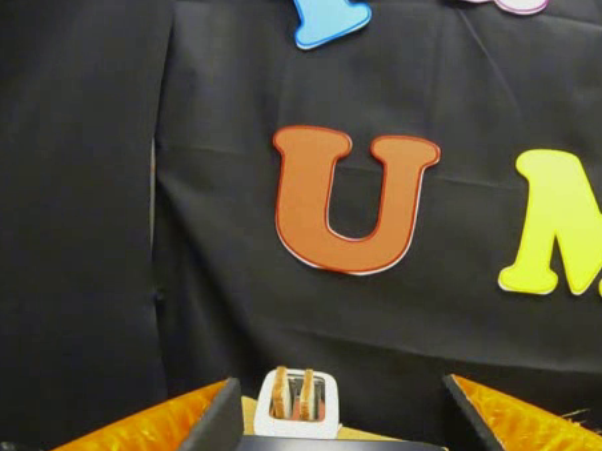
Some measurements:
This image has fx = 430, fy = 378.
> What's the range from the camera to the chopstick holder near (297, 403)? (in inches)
About 21.4 inches.
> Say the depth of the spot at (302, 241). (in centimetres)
Somewhere near 82.2 centimetres.
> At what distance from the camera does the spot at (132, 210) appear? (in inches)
Somewhere near 33.6 inches.
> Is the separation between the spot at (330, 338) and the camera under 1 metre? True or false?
true
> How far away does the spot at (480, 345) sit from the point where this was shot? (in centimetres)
It's about 69.8 centimetres away.
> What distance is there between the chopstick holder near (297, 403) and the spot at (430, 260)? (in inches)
Close to 14.6 inches.
